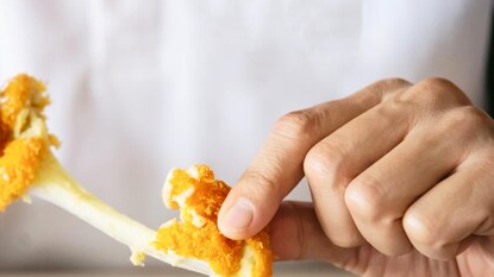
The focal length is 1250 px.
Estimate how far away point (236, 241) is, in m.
0.428
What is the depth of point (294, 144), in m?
0.435
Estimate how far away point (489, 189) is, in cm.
42.4
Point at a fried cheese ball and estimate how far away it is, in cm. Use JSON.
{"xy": [206, 233], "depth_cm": 42.6}
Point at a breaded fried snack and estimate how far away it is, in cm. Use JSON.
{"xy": [62, 190], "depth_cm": 46.4}
